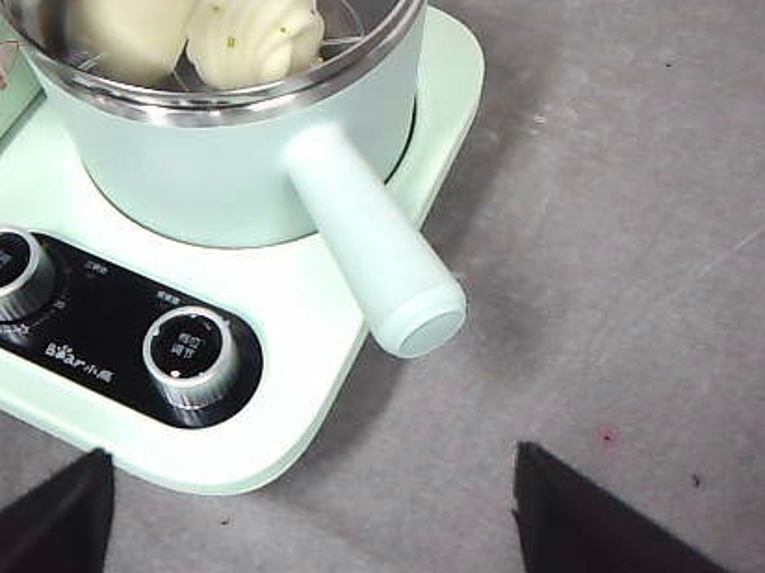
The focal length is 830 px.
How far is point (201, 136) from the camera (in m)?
0.280
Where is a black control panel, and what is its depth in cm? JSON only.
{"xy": [103, 331], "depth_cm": 32.6}
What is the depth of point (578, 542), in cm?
9.5
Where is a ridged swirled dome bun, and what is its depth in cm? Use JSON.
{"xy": [255, 26], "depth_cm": 32.1}
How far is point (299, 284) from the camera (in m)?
0.333
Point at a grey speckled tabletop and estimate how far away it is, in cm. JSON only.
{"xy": [667, 112], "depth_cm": 43.9}
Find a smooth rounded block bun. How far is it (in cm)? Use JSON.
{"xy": [134, 2], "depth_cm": 32.6}
